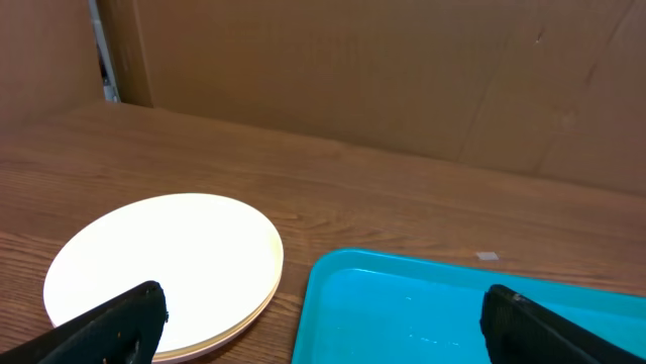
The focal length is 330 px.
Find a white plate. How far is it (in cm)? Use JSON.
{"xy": [194, 242], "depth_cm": 33.5}
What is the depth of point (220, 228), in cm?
34.6
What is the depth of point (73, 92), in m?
0.605
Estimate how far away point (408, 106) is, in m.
0.574
